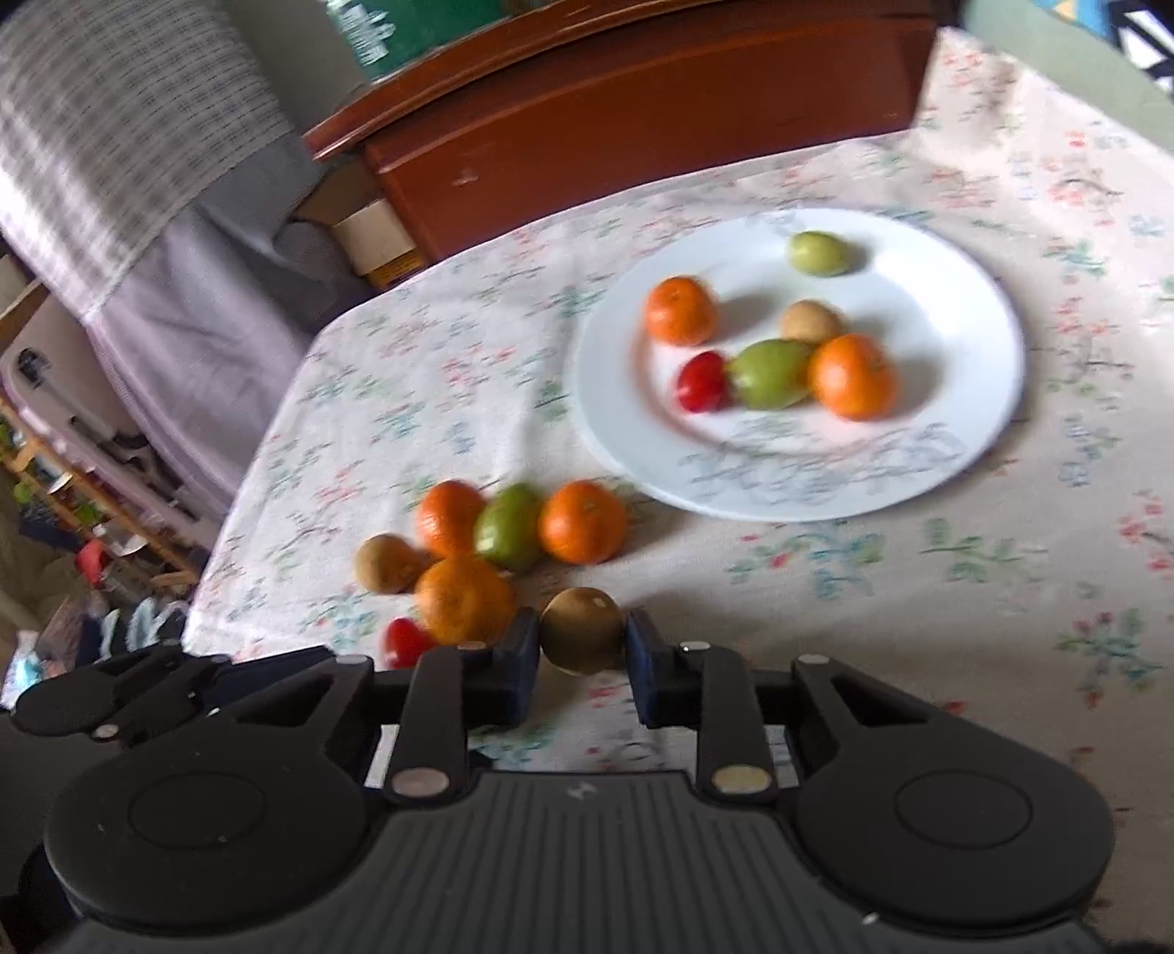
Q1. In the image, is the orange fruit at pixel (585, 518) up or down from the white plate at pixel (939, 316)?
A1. Down

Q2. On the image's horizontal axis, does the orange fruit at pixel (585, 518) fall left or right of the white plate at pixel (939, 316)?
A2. Left

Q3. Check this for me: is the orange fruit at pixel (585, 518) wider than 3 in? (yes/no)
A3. No

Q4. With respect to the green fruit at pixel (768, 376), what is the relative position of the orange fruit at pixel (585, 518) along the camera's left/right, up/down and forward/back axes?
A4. Left by 2.6 in, down by 2.0 in, back by 0.1 in

